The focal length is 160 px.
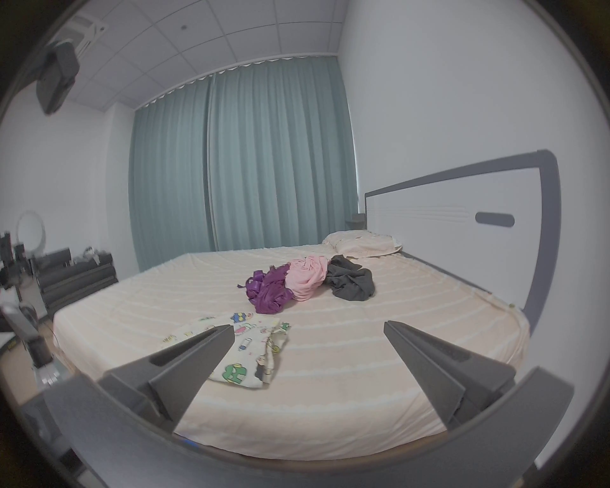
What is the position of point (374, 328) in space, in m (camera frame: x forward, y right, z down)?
(0.384, 0.183, 0.221)

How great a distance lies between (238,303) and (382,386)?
52.3 cm

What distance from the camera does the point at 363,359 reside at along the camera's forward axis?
11.57 inches

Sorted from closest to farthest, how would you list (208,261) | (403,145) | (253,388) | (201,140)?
(253,388)
(403,145)
(208,261)
(201,140)

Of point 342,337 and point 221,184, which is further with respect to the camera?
point 221,184

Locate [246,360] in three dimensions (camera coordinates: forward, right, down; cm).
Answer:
(28.0, -11.7, 23.4)

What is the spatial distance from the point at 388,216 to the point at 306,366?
1.115m

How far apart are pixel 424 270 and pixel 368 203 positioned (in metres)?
0.946

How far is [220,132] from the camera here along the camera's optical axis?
5.316ft

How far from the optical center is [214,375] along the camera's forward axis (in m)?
0.243

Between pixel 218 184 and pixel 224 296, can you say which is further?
pixel 218 184

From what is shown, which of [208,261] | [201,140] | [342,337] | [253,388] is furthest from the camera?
[201,140]

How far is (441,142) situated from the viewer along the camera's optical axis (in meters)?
0.520

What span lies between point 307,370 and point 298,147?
193.3 cm

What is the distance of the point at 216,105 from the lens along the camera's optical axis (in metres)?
1.558

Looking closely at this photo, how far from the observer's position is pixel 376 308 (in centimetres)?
47.5

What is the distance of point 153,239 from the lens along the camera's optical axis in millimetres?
1823

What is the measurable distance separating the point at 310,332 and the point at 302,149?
1816 mm

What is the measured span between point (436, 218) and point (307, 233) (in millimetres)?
1340

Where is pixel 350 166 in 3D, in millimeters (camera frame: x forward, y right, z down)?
(1745, 522, -892)

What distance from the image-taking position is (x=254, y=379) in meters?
0.243

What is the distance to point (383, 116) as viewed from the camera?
0.948 m

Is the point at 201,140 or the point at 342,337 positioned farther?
the point at 201,140
